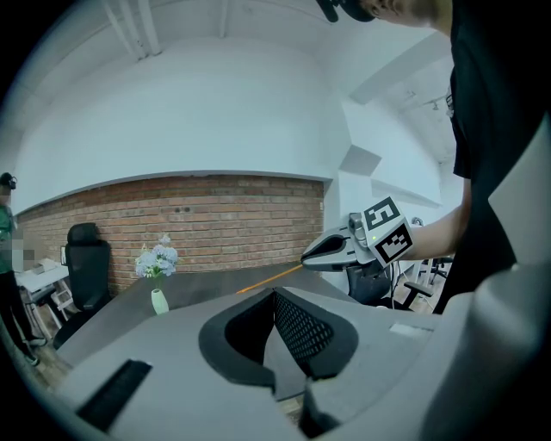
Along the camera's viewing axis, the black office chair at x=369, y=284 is 0.770 meters out.
